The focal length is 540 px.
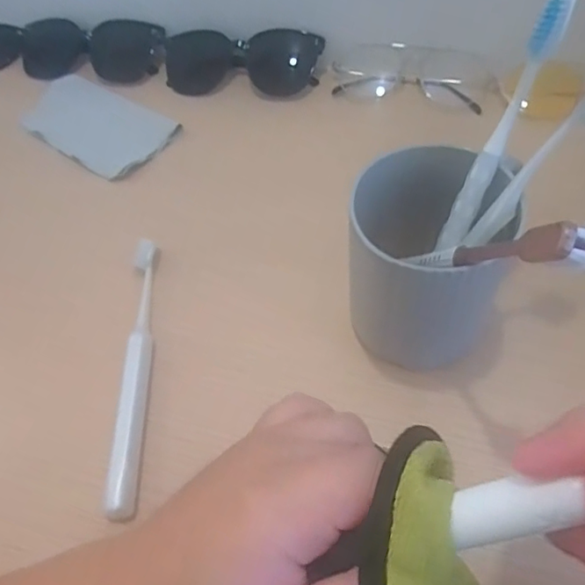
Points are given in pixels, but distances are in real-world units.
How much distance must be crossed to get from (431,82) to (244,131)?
0.16 m

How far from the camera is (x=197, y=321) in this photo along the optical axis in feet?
1.20

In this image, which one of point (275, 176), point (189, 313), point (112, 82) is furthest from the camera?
point (112, 82)

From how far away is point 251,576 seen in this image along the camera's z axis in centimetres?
16.2

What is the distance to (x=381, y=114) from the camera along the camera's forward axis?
0.45m

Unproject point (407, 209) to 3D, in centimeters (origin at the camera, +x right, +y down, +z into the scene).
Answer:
(6.0, -4.3, 28.2)

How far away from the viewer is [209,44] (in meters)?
0.46

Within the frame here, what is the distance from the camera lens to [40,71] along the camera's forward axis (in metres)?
0.50

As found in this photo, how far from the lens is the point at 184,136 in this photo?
0.45 m

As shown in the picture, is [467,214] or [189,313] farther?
[189,313]

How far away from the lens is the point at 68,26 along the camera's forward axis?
488 mm

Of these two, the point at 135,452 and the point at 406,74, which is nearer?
the point at 135,452

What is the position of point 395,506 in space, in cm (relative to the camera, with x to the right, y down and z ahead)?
(3.1, 6.5, 16.4)

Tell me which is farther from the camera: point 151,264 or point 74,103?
point 74,103

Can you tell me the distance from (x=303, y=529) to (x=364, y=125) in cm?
35.6

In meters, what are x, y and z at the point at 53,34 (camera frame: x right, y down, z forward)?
(-0.218, -0.235, 0.492)

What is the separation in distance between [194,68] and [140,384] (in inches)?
11.45

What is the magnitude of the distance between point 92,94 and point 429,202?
341mm

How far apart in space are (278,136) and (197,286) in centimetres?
15.5

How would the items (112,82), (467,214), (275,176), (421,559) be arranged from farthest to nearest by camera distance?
(112,82), (275,176), (467,214), (421,559)

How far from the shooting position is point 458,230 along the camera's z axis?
281 mm

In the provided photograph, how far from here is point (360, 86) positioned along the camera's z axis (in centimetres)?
45.4

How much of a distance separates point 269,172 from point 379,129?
9.8cm
